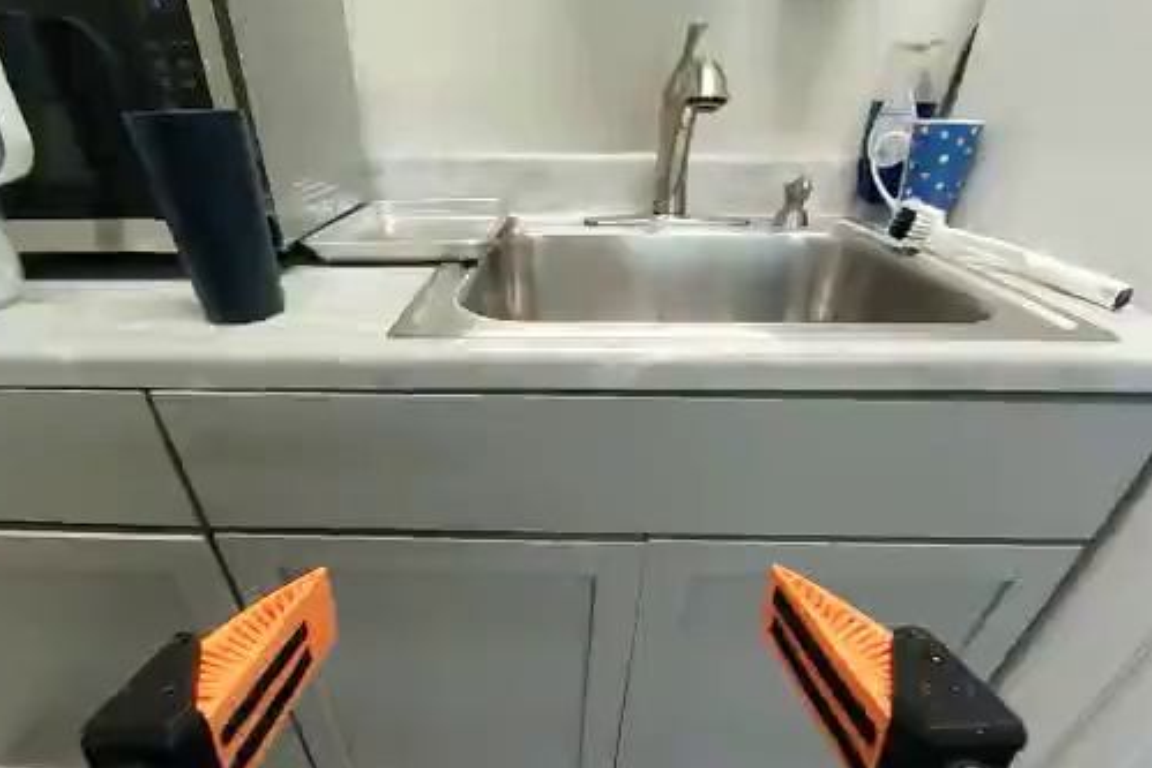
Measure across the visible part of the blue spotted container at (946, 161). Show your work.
Physical size ≈ 8.3 cm
Endpoints: (910, 155), (973, 167)
Size in pixels = √((973 − 910)² + (167 − 155)²) = 64 px
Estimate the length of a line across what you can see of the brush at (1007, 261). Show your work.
Physical size ≈ 25.1 cm
Endpoints: (895, 218), (1122, 307)
Size in pixels = √((1122 − 895)² + (307 − 218)²) = 244 px
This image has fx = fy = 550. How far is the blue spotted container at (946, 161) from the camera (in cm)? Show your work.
Depth = focal length × physical size / size in pixels = 550 × 8.3 / 64 = 71.3 cm
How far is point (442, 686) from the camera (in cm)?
61.5
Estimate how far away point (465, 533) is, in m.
0.513
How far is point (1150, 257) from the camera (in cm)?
48.0
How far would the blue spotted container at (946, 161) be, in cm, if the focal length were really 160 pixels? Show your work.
Depth = focal length × physical size / size in pixels = 160 × 8.3 / 64 = 20.8 cm
